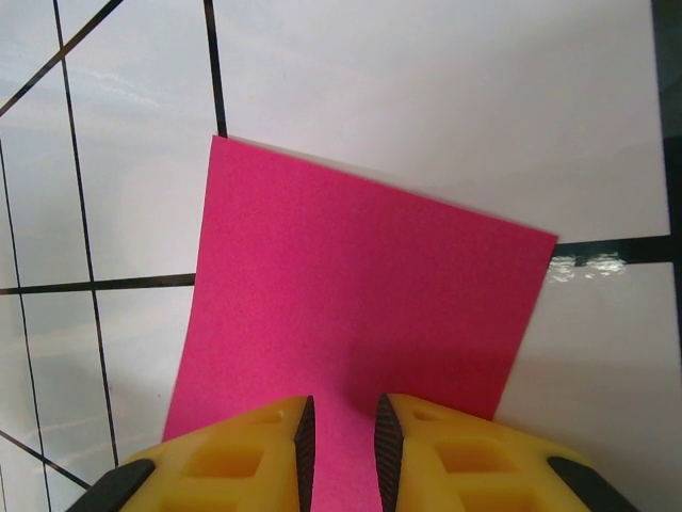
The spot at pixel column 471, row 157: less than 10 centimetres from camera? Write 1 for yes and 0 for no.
1

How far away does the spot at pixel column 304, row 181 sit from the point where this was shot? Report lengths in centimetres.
10.2

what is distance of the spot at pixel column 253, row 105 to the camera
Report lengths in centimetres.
11.0

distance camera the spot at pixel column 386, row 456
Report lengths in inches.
3.4

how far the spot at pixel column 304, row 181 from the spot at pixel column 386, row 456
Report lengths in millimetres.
64

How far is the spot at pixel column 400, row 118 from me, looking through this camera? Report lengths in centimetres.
8.5

